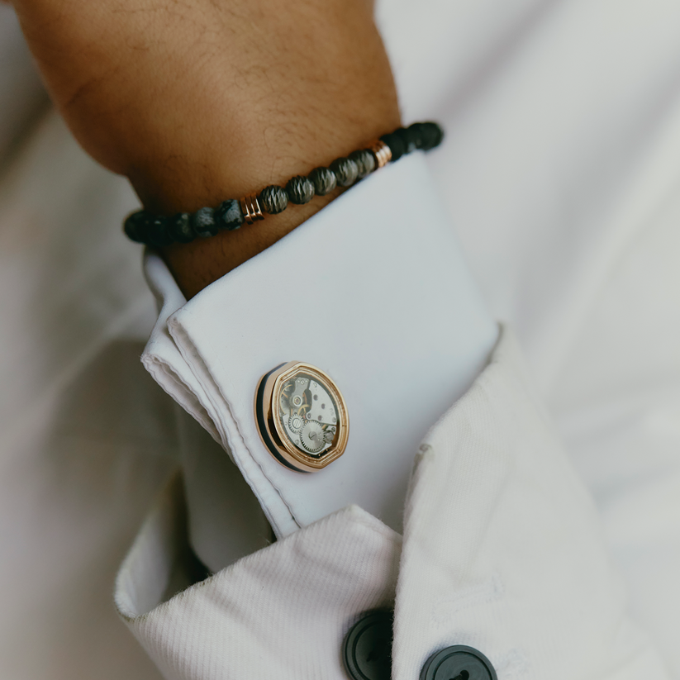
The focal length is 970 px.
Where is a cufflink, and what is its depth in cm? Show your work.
Location: (301, 416)
Opposite edges: (281, 364), (322, 468)
Span in pixels = √((322 - 281)² + (468 - 364)²) = 112 px
Actual span ≈ 2.2 cm
Distance = focal length × actual span / span in pixels = 970 × 2.2 / 112 = 19.1 cm
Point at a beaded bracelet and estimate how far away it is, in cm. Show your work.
Location: (279, 194)
Opposite edges: (138, 241), (443, 135)
Span in pixels = √((443 - 138)² + (241 - 135)²) = 323 px
Actual span ≈ 6.9 cm
Distance = focal length × actual span / span in pixels = 970 × 6.9 / 323 = 20.7 cm
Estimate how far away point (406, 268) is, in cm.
21.3
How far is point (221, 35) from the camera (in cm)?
20.3
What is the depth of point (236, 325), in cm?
18.9
